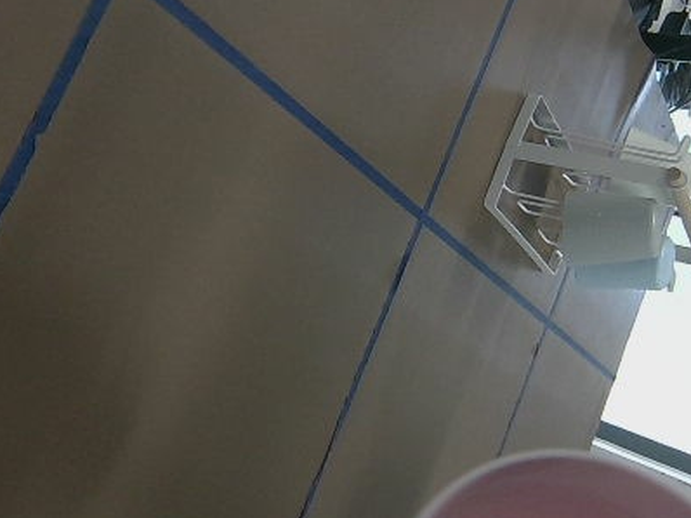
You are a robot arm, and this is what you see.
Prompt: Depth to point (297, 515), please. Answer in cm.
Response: 70.1 cm

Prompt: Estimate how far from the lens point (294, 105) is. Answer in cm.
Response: 55.8 cm

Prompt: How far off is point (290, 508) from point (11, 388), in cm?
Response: 32.1 cm

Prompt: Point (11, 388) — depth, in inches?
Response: 17.1 in

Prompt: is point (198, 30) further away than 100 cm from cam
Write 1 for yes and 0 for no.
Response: 0

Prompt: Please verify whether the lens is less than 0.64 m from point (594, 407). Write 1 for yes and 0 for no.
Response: 0

